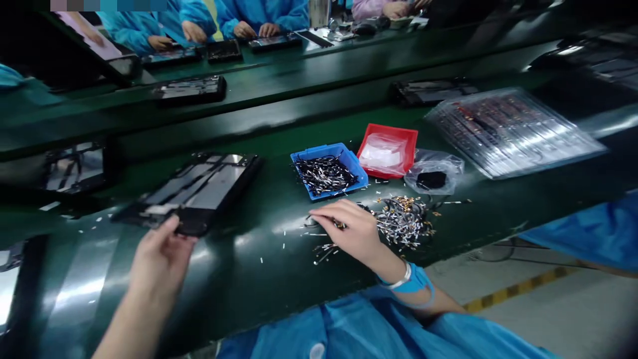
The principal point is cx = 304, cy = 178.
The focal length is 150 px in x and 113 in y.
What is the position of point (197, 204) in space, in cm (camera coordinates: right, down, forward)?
(-17.5, 5.6, 25.4)

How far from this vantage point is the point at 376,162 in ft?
1.199

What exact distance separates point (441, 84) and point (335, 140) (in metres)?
0.435

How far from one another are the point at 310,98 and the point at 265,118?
0.652 feet

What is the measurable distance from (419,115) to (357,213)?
1.537ft

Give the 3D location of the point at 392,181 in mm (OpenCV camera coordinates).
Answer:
(206, 11, 361)

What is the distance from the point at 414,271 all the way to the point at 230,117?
676 millimetres

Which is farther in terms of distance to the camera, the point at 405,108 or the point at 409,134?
the point at 405,108

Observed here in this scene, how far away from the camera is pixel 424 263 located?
0.885ft

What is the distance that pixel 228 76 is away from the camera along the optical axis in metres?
0.635

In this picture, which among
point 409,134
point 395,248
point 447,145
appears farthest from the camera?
point 447,145

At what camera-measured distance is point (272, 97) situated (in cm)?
55.1

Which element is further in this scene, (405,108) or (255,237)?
(405,108)

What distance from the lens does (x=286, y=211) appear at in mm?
330

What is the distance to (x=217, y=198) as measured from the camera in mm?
262

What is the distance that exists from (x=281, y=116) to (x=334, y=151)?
0.890ft

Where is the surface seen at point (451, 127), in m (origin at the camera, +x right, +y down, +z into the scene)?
(0.365, -0.166, 0.383)

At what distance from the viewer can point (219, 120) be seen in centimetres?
51.7

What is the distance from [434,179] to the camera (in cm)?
33.7

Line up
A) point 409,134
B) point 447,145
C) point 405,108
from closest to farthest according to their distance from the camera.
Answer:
point 409,134
point 447,145
point 405,108

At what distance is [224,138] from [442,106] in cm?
58.4

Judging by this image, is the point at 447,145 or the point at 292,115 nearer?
the point at 447,145

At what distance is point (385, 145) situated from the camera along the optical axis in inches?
14.85
